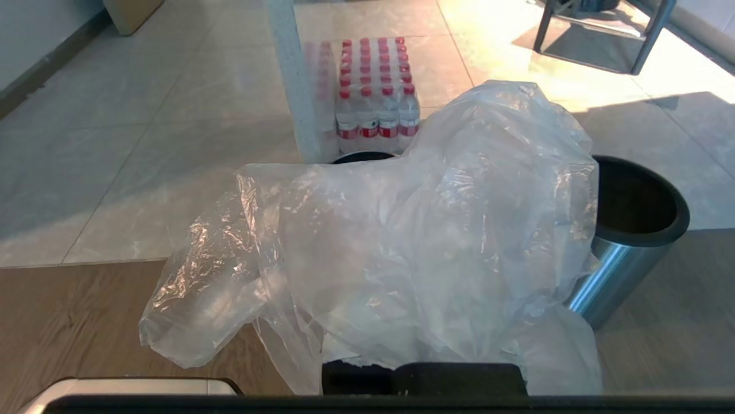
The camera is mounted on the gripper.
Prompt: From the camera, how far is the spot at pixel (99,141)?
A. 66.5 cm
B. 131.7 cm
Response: B. 131.7 cm

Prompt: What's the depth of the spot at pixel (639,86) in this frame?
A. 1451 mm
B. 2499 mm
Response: A. 1451 mm

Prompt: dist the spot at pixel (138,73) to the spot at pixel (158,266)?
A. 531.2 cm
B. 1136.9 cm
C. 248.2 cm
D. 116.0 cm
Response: D. 116.0 cm

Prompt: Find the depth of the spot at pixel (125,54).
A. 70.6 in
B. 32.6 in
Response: A. 70.6 in

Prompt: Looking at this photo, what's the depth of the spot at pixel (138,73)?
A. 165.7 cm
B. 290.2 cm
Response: A. 165.7 cm

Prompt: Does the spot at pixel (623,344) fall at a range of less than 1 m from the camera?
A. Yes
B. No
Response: A. Yes

